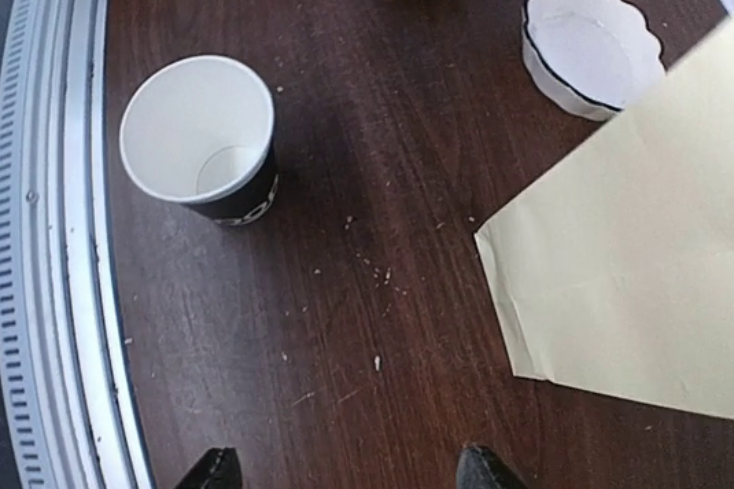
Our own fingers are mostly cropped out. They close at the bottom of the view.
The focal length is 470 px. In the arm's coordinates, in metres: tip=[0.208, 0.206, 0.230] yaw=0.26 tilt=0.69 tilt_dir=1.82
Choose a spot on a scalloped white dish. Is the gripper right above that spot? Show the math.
Scalloped white dish: at (590, 44)
Spot straight below the gripper: (346, 391)
Error right in the picture ~ 0.228 m
Error up in the picture ~ 0.283 m
Picture right, in the arm's axes = (cos(yaw), sin(yaw)) = (cos(0.26), sin(0.26)) = (0.966, 0.257)
Picture up, in the arm's axes = (-sin(yaw), cos(yaw)) = (-0.257, 0.966)
Move = error right * picture right + error up * picture up = 0.228 * (0.966, 0.257) + 0.283 * (-0.257, 0.966) = (0.148, 0.332) m
Target = tip + move = (0.208, 0.206) + (0.148, 0.332) = (0.356, 0.538) m
Length of the move = sqrt(0.148**2 + 0.332**2) = 0.363 m
Lined up (within 0.02 m)? 0.363 >= 0.02, so no
